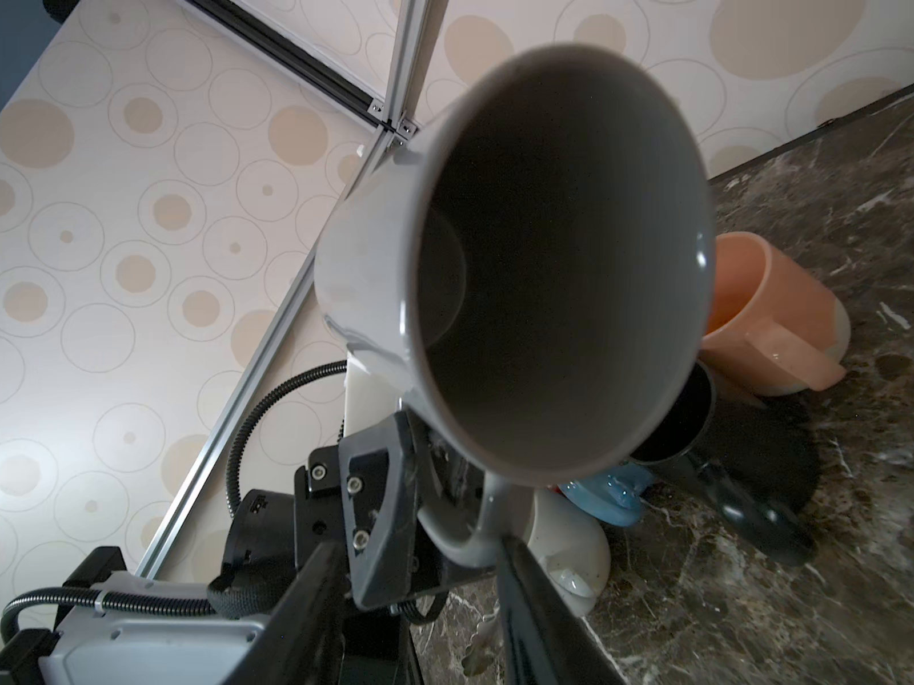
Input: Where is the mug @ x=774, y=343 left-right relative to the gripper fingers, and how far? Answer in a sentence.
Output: The side offset from the fingertips to the mug @ x=774, y=343 works out to 21.0 cm right.
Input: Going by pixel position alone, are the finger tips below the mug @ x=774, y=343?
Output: Yes.
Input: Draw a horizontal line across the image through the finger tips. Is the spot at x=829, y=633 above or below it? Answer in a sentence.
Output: The spot at x=829, y=633 appears below the finger tips in the image.
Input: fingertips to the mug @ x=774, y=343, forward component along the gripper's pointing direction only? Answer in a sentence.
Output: The approach-axis offset between the TCP and the mug @ x=774, y=343 is 13.6 cm.
